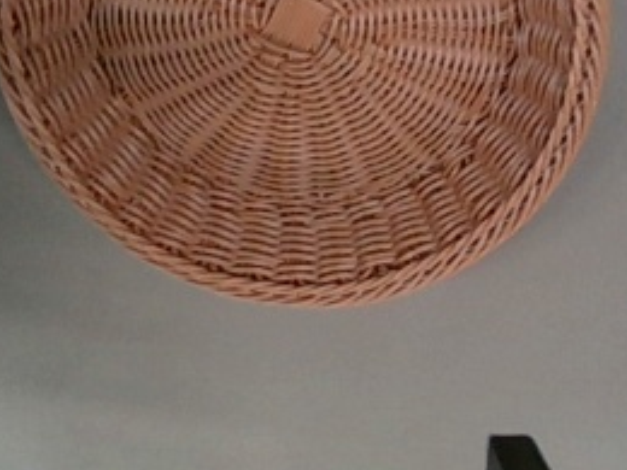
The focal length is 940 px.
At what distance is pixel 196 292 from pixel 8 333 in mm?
130

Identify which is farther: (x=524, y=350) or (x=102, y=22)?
(x=524, y=350)

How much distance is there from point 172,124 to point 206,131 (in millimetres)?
19

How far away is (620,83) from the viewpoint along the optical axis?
0.483 m

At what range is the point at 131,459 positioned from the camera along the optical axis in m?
0.653

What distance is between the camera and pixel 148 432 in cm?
63.9

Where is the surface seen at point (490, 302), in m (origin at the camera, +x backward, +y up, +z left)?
(-0.560, -0.039, -0.105)

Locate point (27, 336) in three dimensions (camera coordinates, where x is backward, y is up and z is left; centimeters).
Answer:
(-61.0, -6.3, 18.2)

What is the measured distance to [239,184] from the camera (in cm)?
52.0

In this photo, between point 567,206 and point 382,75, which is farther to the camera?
point 567,206

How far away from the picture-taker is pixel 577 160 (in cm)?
50.8

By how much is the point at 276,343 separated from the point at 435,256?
0.486ft

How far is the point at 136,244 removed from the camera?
0.502 metres

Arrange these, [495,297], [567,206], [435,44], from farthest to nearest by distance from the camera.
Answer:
[495,297] → [567,206] → [435,44]

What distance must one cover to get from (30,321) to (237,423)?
0.486 ft

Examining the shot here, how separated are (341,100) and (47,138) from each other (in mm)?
153

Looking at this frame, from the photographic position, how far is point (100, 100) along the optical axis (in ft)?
1.631

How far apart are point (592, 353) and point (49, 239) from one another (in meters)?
0.334

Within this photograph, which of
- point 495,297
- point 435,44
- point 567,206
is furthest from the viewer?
point 495,297

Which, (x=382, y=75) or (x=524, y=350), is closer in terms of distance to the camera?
(x=382, y=75)

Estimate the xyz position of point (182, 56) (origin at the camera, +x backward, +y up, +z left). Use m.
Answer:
(-0.489, 0.095, 0.069)

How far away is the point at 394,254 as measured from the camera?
0.497 meters

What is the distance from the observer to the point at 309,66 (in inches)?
19.02
